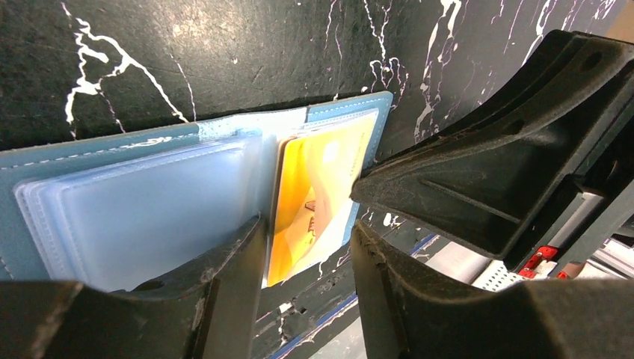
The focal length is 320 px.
range to the wallet: 10 centimetres
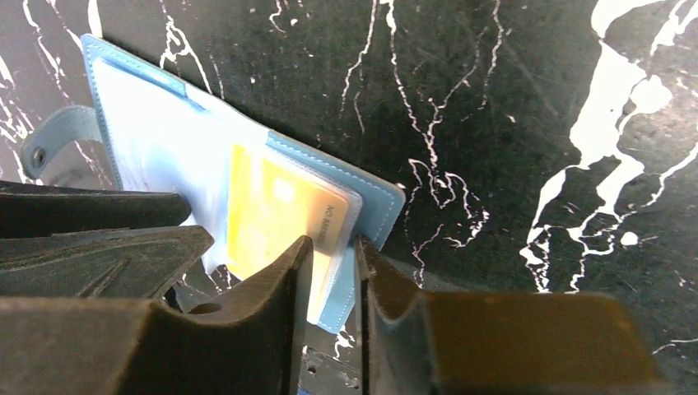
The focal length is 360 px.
range to the card holder located at (170,132): 16 centimetres
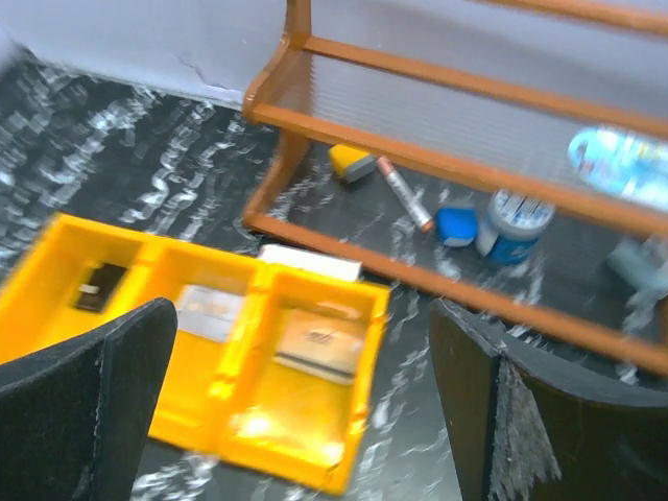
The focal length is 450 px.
range to the tan credit card located at (323,339): 48 centimetres
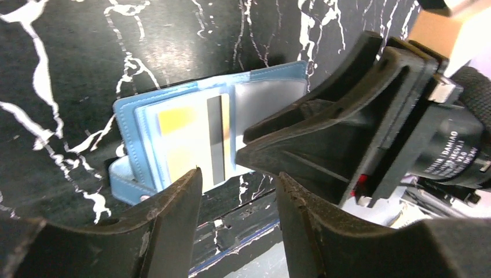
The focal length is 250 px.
range to the wallet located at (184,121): 18 centimetres
